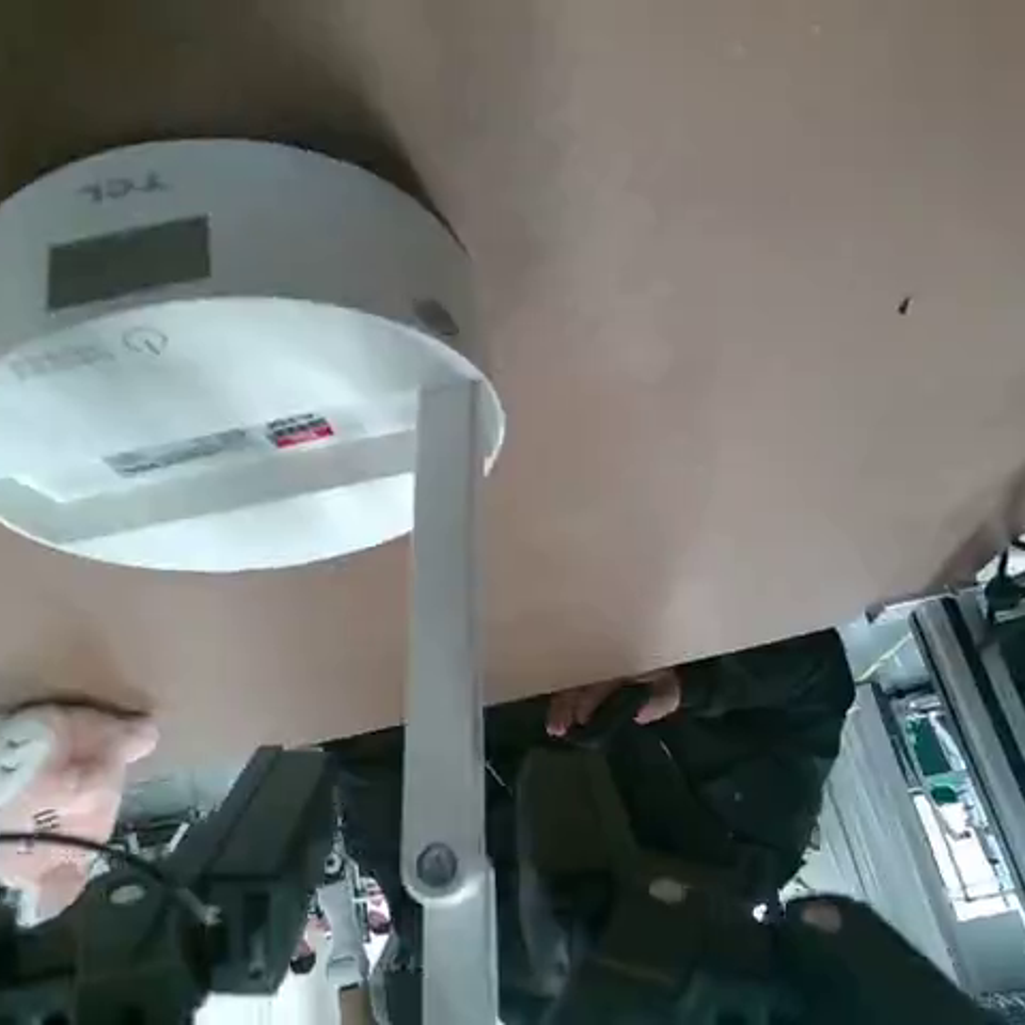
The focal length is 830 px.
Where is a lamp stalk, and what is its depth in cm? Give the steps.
Location: (447, 639)
Edge pixels: (405, 704), (482, 702)
Size in pixels = √((482 − 405)² + (704 − 702)²) = 77 px
Real size ≈ 1.3 cm
Distance = focal length × real size / size in pixels = 830 × 1.3 / 77 = 14.0 cm
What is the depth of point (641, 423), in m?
0.278
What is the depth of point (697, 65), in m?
0.154
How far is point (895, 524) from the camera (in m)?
0.432
